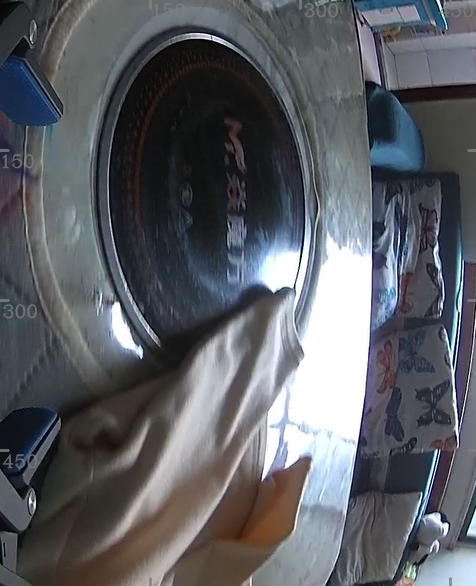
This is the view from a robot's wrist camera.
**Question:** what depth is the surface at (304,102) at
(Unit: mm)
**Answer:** 380 mm

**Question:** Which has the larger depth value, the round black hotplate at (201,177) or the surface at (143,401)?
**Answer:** the round black hotplate at (201,177)

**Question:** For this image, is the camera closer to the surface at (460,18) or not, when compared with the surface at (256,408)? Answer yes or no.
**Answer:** no

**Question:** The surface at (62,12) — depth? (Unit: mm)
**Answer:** 158 mm

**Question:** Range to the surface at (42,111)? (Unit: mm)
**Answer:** 108 mm

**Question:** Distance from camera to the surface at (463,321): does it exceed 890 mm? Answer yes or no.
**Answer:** yes

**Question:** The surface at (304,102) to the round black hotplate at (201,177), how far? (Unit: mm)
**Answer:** 182 mm

